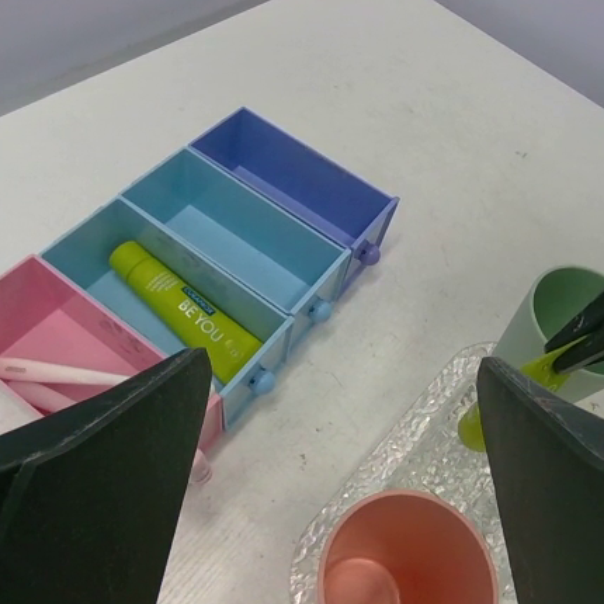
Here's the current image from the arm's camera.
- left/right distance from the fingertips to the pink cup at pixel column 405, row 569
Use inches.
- The left/right displacement of the pink cup at pixel column 405, row 569 relative to the tool tip is 1.3 in right.
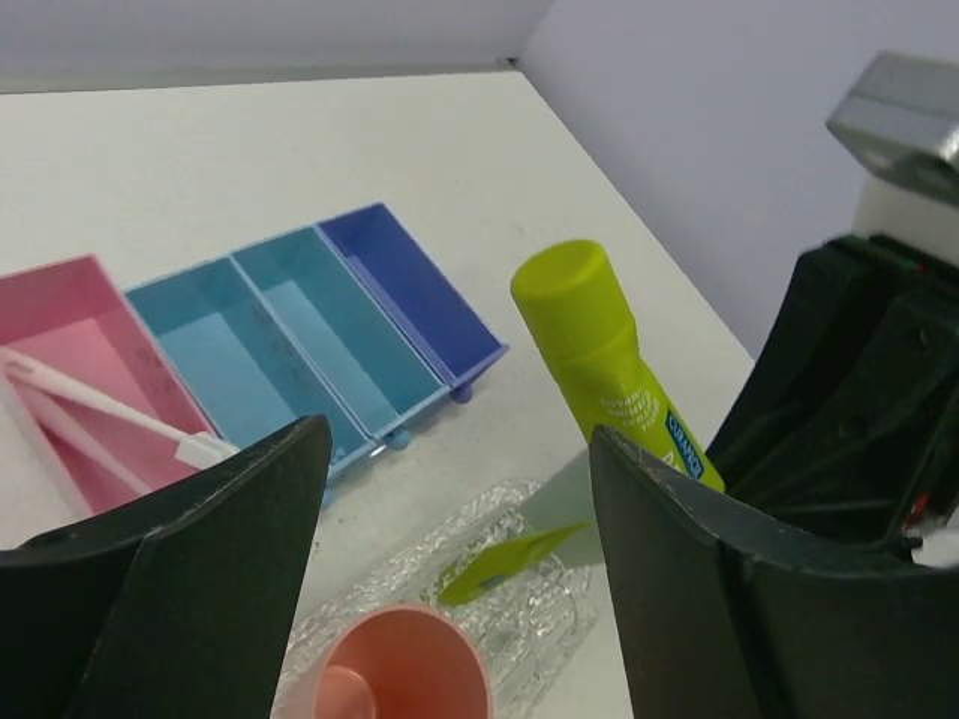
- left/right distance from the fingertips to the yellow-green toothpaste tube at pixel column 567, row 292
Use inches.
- The left/right displacement of the yellow-green toothpaste tube at pixel column 567, row 292 relative to the tool tip is 1.1 in right.
